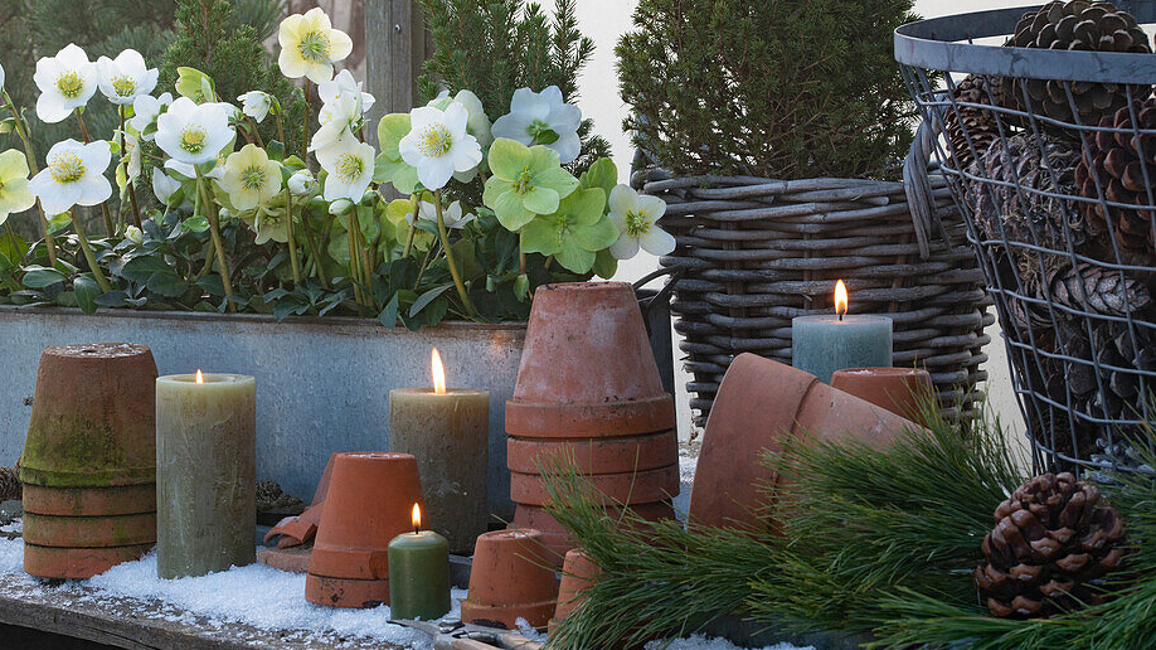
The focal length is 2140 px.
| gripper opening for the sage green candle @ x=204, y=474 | 0.07 m |
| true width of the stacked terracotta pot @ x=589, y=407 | 0.11 m |
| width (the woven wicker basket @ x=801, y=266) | 0.25 m |
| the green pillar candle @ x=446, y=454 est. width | 0.07 m |
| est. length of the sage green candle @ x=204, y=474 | 0.14 m |
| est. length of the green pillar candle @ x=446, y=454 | 0.14 m |
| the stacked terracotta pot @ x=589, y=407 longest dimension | 0.18 m |
